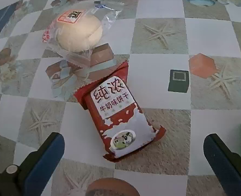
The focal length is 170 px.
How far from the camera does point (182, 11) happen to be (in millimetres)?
195

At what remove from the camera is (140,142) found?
12.8 cm

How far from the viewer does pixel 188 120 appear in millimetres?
145

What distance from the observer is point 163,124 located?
150 millimetres

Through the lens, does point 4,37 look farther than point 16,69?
Yes

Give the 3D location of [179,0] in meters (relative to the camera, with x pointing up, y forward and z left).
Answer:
(0.142, 0.205, -0.085)

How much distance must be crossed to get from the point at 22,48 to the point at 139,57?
20.9 centimetres

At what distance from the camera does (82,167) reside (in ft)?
0.503

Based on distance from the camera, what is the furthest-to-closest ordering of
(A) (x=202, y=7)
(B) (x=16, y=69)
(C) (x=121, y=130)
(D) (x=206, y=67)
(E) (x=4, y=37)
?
(E) (x=4, y=37) > (B) (x=16, y=69) > (A) (x=202, y=7) > (D) (x=206, y=67) > (C) (x=121, y=130)

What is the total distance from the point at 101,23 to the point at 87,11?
22mm

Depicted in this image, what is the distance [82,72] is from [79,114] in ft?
0.165

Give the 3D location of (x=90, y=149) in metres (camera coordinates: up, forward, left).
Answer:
(-0.051, 0.158, 0.030)

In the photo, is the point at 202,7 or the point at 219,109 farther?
the point at 202,7

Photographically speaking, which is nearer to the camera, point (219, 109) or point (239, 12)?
point (219, 109)

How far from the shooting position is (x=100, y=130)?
137 mm

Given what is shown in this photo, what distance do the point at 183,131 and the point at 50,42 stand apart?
0.173 m

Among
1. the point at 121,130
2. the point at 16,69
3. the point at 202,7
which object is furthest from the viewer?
the point at 16,69

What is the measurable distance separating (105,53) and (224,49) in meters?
0.142

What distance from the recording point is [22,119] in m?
0.191

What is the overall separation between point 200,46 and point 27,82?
232 millimetres

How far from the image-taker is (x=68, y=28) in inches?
6.56

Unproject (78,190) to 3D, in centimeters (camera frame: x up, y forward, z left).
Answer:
(-9.2, 14.5, 4.2)

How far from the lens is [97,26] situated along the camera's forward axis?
182 millimetres
